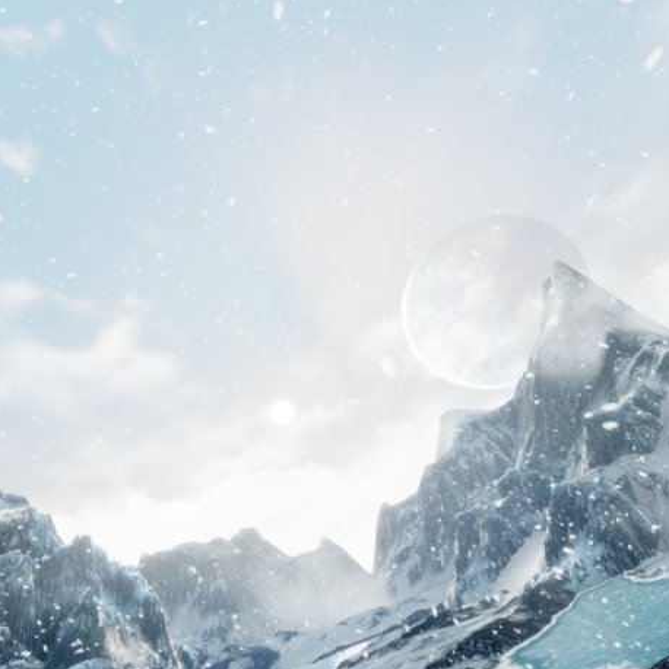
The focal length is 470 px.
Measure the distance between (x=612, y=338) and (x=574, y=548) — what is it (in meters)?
29.3

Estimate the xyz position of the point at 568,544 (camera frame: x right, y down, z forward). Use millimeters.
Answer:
(15631, 14115, 31167)

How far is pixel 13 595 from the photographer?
93.4ft

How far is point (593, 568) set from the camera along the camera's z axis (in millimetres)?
28021

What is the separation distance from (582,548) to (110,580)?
3293 cm

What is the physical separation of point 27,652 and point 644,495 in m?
40.0

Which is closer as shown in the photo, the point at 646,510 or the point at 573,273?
the point at 646,510

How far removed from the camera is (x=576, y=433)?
51.1m

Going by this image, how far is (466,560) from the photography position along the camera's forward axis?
43845 millimetres

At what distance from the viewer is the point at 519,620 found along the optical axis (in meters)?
21.9

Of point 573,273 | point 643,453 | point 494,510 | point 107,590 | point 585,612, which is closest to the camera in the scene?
point 585,612

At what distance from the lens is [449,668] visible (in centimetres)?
1974

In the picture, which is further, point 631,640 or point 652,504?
point 652,504

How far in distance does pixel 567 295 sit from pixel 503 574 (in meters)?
40.3

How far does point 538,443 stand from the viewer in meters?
54.9

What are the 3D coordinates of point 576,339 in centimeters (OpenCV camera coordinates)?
(3018, 88, 5913)

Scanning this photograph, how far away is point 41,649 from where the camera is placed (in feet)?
89.1

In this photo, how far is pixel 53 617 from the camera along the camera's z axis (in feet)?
94.4

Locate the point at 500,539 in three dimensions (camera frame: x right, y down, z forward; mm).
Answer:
(15071, 18853, 42385)

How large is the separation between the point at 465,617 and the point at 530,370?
4162 cm

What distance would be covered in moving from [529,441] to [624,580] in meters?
31.7

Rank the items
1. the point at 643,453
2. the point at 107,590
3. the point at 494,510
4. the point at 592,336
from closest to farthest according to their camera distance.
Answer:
the point at 107,590, the point at 643,453, the point at 494,510, the point at 592,336

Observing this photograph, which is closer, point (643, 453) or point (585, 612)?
point (585, 612)
